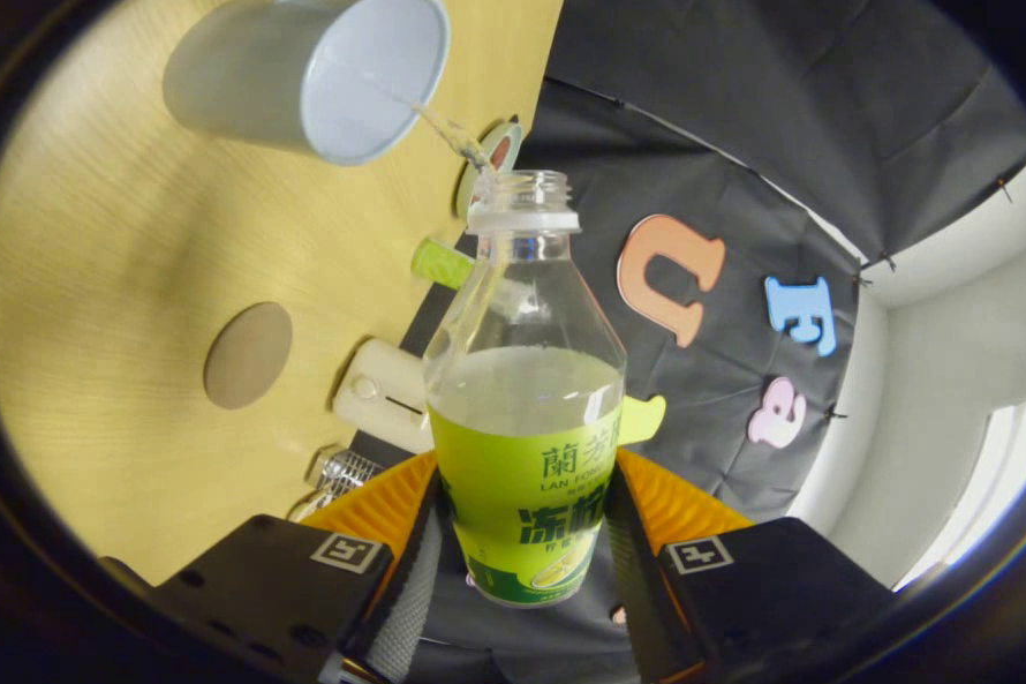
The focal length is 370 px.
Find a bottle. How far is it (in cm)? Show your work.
Pixel: (523, 356)
Opposite edges: (425, 389), (623, 389)
Apparent size = 623 − 425 = 198 px
Actual size ≈ 5.4 cm
Distance from the camera = focal length × actual size ÷ apparent size = 370 × 5.4 ÷ 198 = 10.1 cm
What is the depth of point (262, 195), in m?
0.169
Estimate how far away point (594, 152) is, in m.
0.820
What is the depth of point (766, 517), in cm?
89.0
